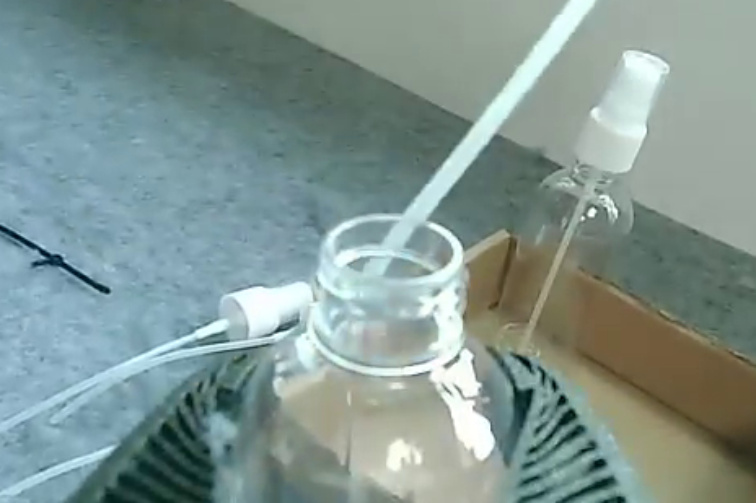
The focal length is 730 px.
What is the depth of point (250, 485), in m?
0.10
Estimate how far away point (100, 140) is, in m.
0.43
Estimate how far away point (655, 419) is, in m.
0.32
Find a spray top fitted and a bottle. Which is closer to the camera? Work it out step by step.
Spray top fitted: pixel (611, 134), depth: about 26.7 cm
Bottle: pixel (362, 474), depth: about 9.6 cm
Compare the depths: 9.6 < 26.7
Answer: bottle
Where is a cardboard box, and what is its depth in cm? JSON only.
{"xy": [720, 433], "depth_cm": 31.2}
